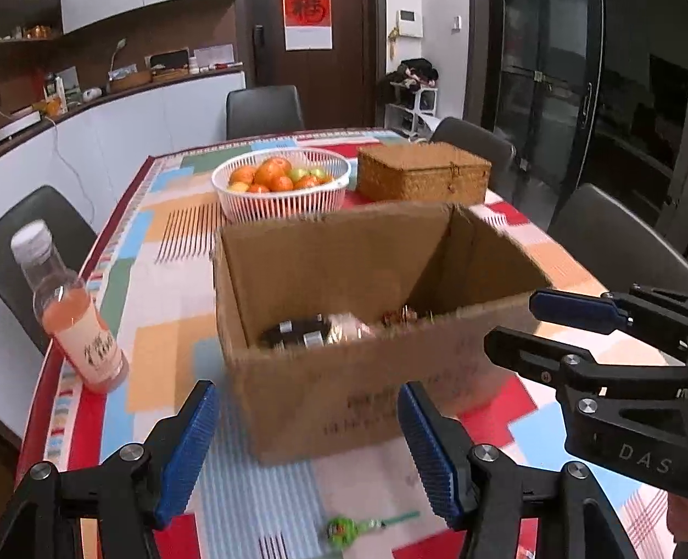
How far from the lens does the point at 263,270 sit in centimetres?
29.7

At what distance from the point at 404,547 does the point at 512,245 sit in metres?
0.258

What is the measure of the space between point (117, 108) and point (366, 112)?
5.689ft

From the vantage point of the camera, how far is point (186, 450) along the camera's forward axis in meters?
0.080

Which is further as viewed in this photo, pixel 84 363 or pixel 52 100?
pixel 52 100

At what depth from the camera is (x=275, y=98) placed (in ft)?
4.954

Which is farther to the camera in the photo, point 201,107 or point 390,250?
point 201,107

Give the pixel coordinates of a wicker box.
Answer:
(423, 174)

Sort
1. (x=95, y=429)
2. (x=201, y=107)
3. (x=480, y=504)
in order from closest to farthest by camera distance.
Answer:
(x=480, y=504) → (x=95, y=429) → (x=201, y=107)

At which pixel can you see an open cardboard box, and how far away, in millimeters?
(357, 383), 196 millimeters

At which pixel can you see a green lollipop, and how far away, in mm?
(346,529), 194 mm

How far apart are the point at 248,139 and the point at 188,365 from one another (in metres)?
0.934

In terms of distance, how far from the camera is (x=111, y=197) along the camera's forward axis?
1605 millimetres

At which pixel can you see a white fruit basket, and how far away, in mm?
(280, 185), 529 mm

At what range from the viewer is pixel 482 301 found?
30.8 centimetres

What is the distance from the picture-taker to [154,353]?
339 mm

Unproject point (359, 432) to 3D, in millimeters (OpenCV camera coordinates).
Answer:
(14, 118, 243)

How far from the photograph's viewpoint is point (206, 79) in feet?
4.965

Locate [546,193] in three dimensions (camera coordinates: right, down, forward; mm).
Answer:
(1066, -459, 1505)

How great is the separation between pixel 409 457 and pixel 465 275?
184mm

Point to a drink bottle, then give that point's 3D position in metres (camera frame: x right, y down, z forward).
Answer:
(74,317), at (-0.244, 0.031, 0.235)

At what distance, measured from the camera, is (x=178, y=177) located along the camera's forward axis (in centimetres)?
78.4
